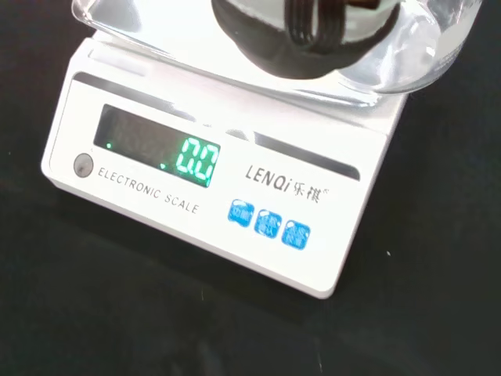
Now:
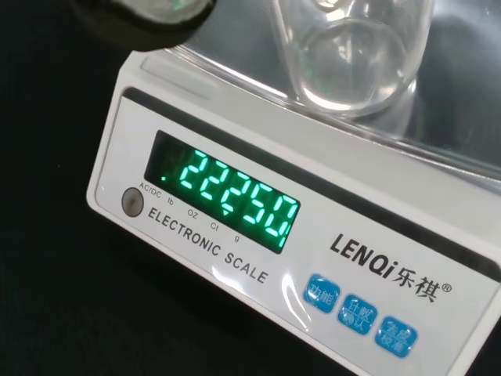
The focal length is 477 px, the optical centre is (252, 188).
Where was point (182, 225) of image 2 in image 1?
[127, 178]
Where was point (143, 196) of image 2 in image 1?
[93, 159]
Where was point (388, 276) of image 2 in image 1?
[287, 190]
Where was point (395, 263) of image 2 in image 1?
[291, 180]
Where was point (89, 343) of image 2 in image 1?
[47, 289]
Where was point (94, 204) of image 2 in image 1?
[48, 171]
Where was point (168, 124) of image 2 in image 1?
[113, 98]
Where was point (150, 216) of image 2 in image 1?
[99, 174]
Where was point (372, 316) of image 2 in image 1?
[278, 223]
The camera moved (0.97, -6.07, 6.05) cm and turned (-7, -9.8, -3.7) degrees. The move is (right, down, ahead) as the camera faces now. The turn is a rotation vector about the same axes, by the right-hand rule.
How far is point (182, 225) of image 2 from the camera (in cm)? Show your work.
Match in image 1: (127, 178)
Lens distortion: small
Corrected for the turn = (127, 178) rotated by (7, 9.8, 3.7) degrees = (213, 115)
Parallax in y = 115 − 225 = -110 px
Pixels from centre = 115 − 188 = -73 px
Depth = (focal length × move down − pixels from centre × move ahead) / parallax = (477 × (-6.07) − (-73) × 6.05) / (-110) = (-2895.39 − (-441.65)) / (-110) = -2453.74 / (-110) = 22.3 cm
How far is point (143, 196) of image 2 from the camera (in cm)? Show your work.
Match in image 1: (93, 159)
Lens distortion: small
Corrected for the turn = (93, 159) rotated by (7, 9.8, 3.7) degrees = (182, 95)
Parallax in y = 95 − 196 = -101 px
Pixels from centre = 95 − 188 = -93 px
Depth = (focal length × move down − pixels from centre × move ahead) / parallax = (477 × (-6.07) − (-93) × 6.05) / (-101) = (-2895.39 − (-562.65)) / (-101) = -2332.74 / (-101) = 23.1 cm
